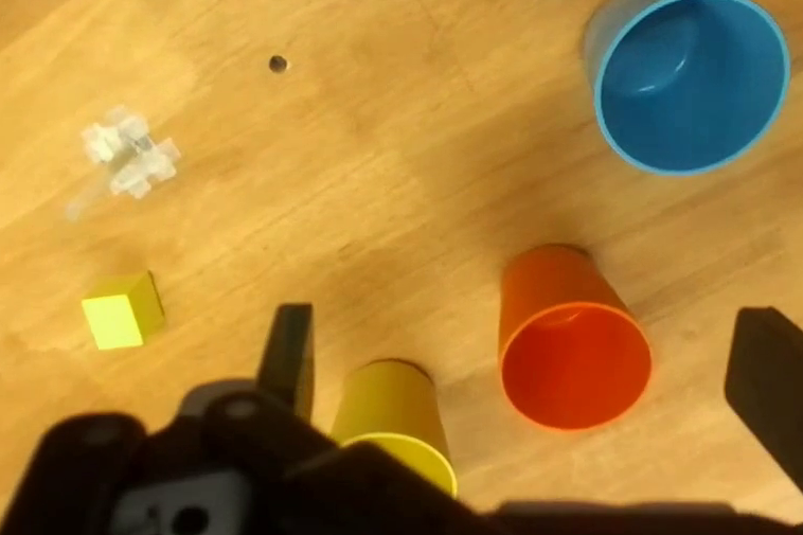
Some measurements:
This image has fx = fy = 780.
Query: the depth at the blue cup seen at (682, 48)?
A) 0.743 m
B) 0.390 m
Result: B
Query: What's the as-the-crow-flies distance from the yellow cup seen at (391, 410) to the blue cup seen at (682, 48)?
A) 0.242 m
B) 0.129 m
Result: A
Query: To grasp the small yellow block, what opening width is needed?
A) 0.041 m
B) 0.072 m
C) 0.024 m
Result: A
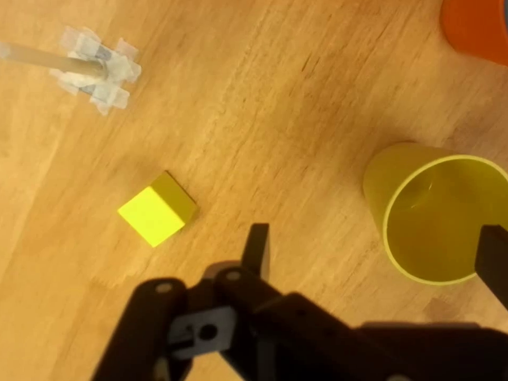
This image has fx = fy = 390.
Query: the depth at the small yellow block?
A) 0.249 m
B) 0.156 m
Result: A
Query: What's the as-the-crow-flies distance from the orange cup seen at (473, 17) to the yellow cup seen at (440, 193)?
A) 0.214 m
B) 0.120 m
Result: B
